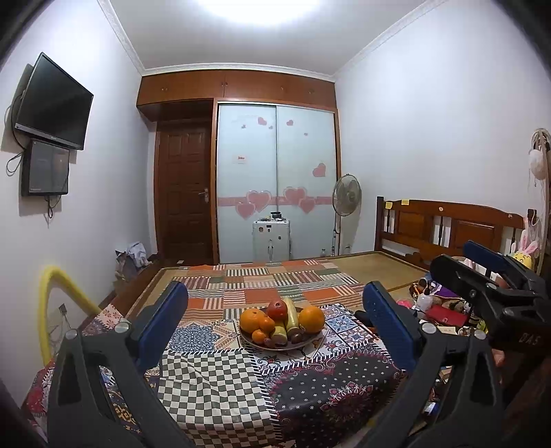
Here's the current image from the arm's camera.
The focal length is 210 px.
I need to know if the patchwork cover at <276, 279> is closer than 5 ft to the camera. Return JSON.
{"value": true}

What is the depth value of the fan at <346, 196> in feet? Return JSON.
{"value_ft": 6.6}

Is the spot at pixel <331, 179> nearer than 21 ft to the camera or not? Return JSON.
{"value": true}

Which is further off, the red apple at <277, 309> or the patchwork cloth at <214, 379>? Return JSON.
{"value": "red apple"}

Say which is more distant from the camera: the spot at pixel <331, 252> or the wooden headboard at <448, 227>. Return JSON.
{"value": "spot at pixel <331, 252>"}

